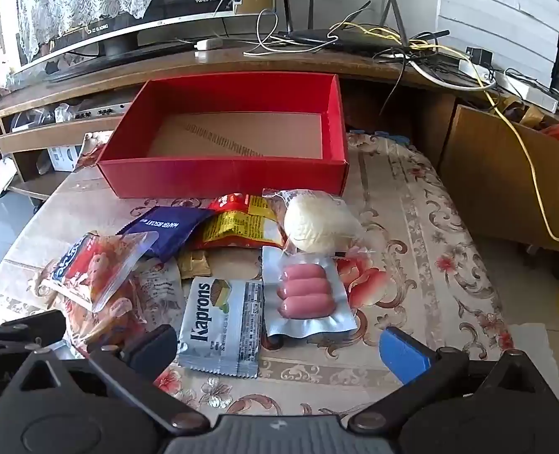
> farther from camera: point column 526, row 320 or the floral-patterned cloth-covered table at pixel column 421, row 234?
Point column 526, row 320
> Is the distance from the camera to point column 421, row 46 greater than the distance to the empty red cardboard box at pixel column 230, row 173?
Yes
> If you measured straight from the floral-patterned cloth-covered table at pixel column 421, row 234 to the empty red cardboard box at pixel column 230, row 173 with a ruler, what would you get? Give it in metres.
About 0.218 metres
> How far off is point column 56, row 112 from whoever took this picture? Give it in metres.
About 0.542 metres
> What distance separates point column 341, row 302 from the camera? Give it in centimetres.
About 24.5 centimetres
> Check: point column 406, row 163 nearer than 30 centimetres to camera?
No
